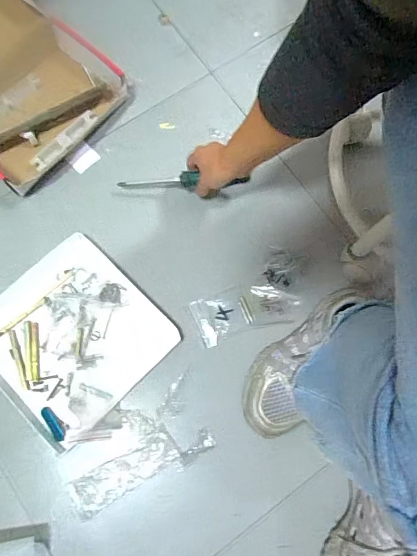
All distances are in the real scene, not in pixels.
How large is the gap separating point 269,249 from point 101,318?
0.268 metres

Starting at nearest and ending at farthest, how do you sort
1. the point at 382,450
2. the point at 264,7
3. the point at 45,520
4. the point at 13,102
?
the point at 382,450 → the point at 45,520 → the point at 13,102 → the point at 264,7

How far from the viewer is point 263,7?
709 mm

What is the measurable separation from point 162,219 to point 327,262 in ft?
0.841

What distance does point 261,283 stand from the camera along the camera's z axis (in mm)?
574

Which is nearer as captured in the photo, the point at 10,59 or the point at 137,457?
the point at 137,457

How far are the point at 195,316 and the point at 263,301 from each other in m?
0.103

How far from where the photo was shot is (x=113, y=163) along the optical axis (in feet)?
2.054

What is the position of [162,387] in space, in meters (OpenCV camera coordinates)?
(-0.065, 0.153, 0.539)

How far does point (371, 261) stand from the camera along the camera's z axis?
556mm

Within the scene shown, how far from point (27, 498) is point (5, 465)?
0.175ft

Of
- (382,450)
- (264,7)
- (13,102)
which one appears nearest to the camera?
(382,450)

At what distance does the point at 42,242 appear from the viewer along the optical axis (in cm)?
58.3

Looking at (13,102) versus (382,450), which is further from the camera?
(13,102)

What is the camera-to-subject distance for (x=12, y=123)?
0.646 m

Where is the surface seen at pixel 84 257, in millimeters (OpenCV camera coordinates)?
(-183, -30, 574)

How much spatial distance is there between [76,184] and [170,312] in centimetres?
25.2

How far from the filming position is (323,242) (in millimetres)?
596

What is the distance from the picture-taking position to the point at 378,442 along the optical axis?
21.0 cm

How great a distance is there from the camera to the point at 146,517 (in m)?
0.501

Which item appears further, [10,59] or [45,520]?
[10,59]

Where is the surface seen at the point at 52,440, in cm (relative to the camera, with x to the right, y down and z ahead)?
(-21.0, 21.8, 51.1)

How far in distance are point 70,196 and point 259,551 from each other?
0.571m
